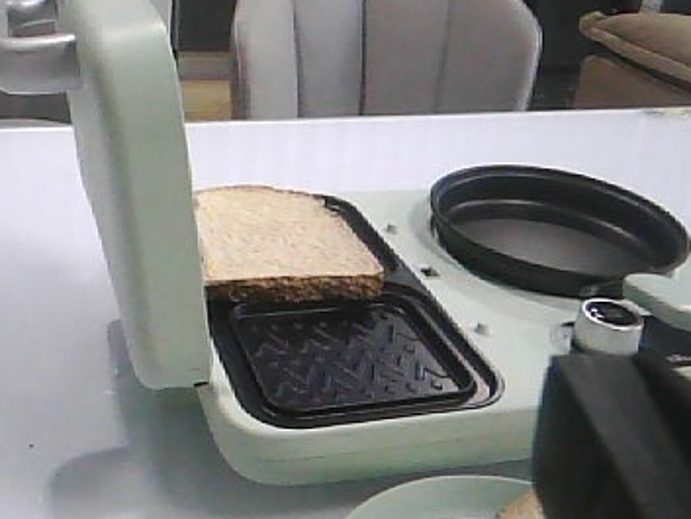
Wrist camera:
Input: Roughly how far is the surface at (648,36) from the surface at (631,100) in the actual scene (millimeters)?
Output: 125 mm
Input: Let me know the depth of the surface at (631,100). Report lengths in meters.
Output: 1.897 m
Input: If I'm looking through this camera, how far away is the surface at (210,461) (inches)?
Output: 19.7 in
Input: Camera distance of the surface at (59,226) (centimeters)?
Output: 71.5 cm
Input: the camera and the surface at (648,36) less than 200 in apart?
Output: yes
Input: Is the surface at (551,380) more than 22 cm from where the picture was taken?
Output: no
